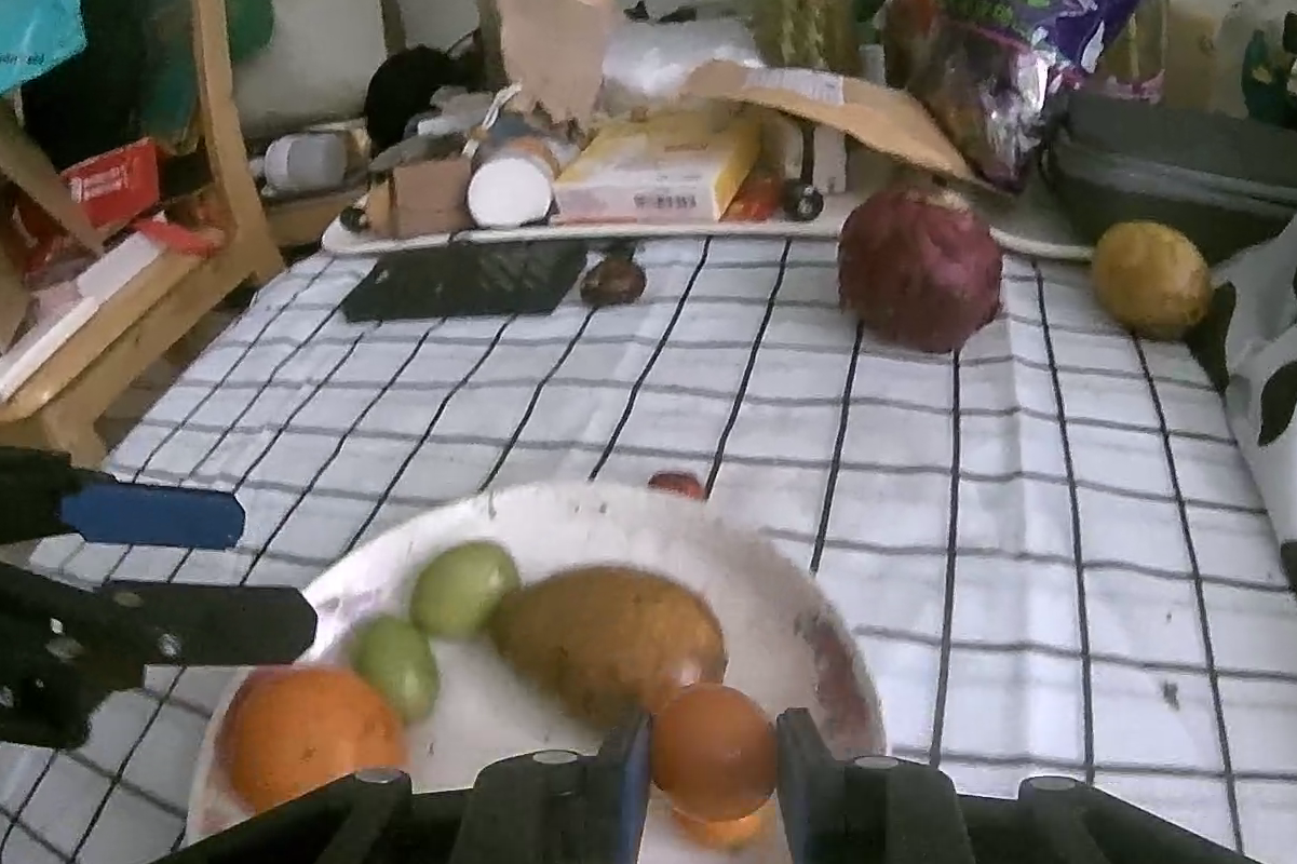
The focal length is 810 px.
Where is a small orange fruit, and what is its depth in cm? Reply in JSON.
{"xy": [714, 747], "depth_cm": 13.3}
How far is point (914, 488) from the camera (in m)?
0.30
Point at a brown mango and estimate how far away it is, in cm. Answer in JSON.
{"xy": [611, 645], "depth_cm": 21.2}
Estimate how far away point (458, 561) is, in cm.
24.9
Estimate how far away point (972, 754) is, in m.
0.22
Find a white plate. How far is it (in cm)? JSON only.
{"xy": [573, 510], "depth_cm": 26.9}
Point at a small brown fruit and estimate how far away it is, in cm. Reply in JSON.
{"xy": [613, 280], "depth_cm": 40.8}
